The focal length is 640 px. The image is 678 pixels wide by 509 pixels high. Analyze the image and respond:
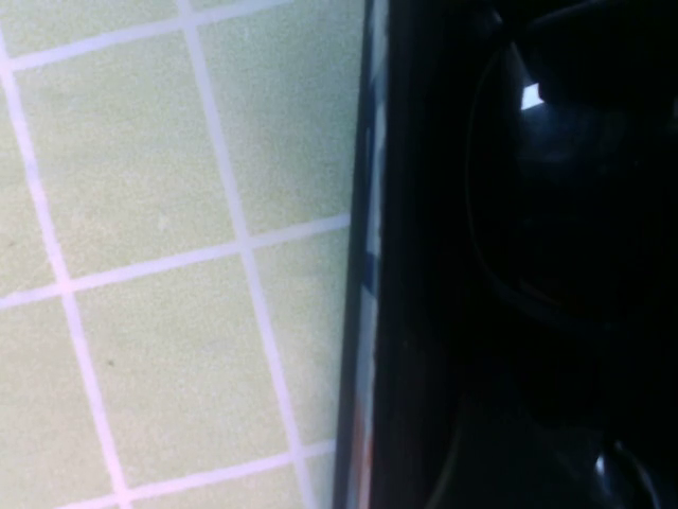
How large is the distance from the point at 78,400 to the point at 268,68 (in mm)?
83

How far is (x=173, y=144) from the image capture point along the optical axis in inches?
5.43

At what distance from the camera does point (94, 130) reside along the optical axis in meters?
0.137

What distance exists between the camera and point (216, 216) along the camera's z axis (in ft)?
0.456

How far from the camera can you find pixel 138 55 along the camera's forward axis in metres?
0.136

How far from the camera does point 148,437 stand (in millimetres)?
143

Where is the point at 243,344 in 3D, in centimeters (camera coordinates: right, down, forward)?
(-2.1, 1.7, 14.1)

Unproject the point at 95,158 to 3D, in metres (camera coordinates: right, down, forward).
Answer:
(-0.051, -0.023, 0.138)

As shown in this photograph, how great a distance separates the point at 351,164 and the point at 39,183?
6.7 centimetres

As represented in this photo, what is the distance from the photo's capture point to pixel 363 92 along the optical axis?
0.138 metres

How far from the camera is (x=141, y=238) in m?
0.139

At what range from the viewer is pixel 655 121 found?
0.124 metres

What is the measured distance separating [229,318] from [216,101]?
0.047 meters

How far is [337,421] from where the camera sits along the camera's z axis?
0.143 metres

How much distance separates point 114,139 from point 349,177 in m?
0.050

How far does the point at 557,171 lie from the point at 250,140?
0.208 ft

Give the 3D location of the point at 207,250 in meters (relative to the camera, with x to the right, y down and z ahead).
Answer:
(-0.028, -0.004, 0.140)

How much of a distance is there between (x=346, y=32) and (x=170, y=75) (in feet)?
0.127
